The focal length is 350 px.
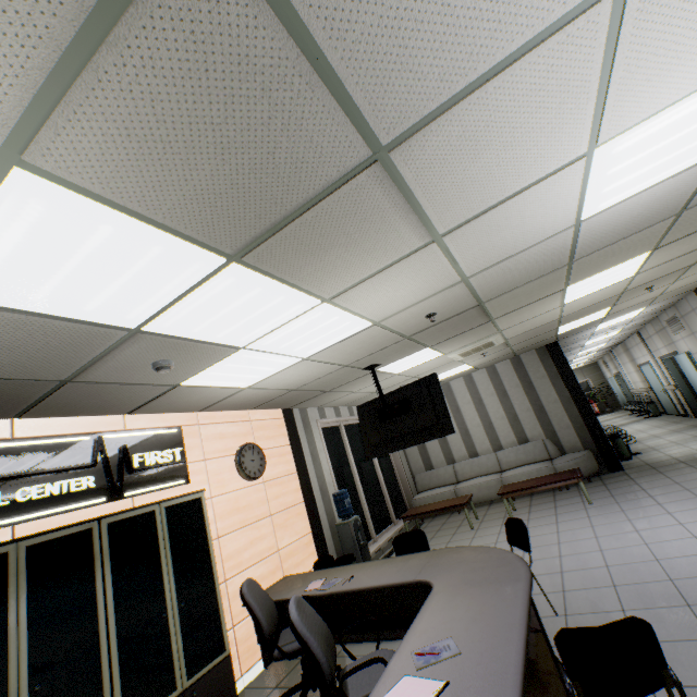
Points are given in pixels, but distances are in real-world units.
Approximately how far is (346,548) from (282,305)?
17.2ft

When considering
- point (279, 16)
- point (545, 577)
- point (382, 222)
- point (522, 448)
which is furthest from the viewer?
point (522, 448)

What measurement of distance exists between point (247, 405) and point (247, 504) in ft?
4.75

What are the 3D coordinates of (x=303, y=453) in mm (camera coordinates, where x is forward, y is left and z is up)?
(6559, 851, -1978)

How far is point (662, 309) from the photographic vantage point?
31.3 feet

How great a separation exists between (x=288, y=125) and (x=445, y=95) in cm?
68

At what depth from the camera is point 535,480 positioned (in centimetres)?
722

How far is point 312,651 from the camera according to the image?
2316 millimetres

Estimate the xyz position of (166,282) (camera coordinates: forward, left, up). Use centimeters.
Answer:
(205, 108, 39)

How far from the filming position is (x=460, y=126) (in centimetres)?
163

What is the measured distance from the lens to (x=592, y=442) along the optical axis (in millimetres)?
8375

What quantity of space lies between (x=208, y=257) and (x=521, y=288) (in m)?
3.57

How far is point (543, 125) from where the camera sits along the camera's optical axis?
70.4 inches

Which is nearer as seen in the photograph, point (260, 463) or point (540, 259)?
point (540, 259)

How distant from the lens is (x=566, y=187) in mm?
2395

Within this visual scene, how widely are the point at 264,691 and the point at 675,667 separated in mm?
3824

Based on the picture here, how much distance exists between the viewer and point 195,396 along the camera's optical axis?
429 centimetres

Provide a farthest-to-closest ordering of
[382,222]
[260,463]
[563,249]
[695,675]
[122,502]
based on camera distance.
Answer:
[260,463] > [122,502] > [563,249] > [695,675] > [382,222]

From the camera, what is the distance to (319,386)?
5.75m

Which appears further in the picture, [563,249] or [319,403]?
[319,403]

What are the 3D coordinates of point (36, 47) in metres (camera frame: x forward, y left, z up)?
(0.95, 0.85, 0.82)

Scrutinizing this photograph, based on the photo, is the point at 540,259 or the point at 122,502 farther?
the point at 122,502

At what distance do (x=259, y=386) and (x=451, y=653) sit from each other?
3433 mm
